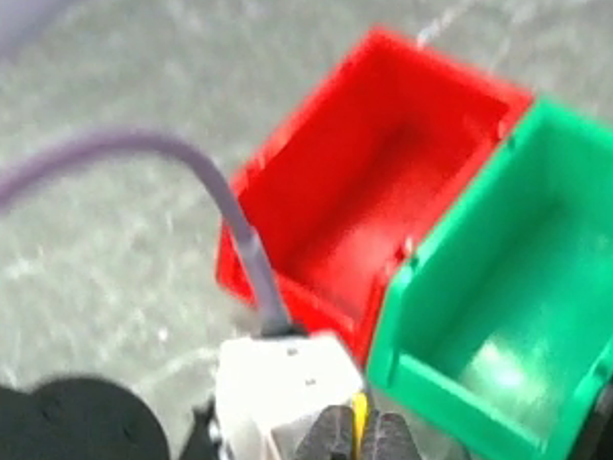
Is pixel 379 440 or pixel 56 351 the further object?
pixel 56 351

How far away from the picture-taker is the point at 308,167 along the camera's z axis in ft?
1.821

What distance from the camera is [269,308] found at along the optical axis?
351 mm

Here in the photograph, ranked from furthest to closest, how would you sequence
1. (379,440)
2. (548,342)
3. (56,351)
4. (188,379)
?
(56,351) → (188,379) → (548,342) → (379,440)

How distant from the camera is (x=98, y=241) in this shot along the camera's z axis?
2.080 feet

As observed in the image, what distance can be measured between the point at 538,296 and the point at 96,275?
298 mm

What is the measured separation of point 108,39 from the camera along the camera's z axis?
74.5cm

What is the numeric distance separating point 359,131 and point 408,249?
13.5 cm

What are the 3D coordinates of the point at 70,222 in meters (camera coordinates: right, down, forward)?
(-0.165, -0.003, 0.651)

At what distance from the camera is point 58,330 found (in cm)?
60.3

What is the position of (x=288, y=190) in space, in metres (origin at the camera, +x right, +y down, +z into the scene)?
(-0.010, -0.023, 0.551)

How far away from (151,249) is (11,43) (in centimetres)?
27.0

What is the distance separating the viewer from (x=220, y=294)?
580 millimetres

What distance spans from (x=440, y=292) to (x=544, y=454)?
110 mm

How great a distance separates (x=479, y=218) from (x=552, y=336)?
3.30 inches

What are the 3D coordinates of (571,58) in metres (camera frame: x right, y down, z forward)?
(0.182, -0.117, 0.604)

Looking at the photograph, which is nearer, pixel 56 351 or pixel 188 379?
pixel 188 379

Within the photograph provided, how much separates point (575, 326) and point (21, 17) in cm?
53.5

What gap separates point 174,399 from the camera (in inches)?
21.58

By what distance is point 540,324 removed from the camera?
0.502m

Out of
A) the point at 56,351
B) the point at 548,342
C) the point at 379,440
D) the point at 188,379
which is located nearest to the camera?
the point at 379,440

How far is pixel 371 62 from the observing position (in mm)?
554
